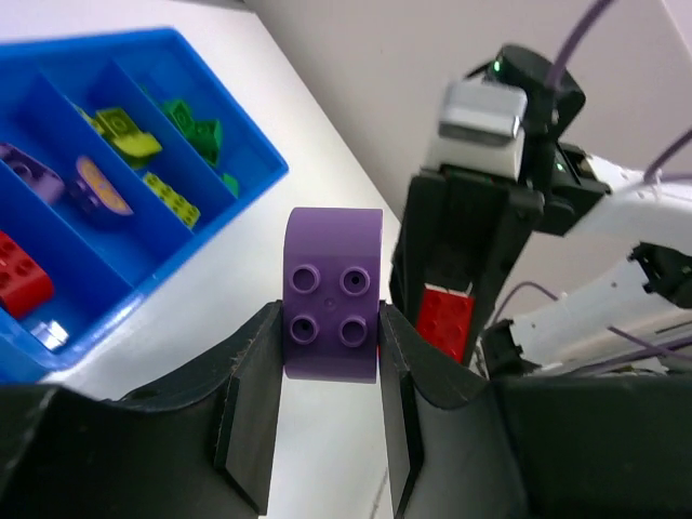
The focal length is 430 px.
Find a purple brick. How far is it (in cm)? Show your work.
Location: (332, 245)
Opposite edges: (327, 380), (334, 208)
Apparent size = √((334 - 327)² + (380 - 208)²) = 172 px
Real size ≈ 5.8 cm
Depth = focal length × real size / apparent size = 430 × 5.8 / 172 = 14.5 cm
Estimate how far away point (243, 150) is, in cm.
50.7
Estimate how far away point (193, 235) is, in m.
0.377
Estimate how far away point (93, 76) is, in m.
0.401
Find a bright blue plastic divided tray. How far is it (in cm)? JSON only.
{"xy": [104, 269], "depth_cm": 30.8}
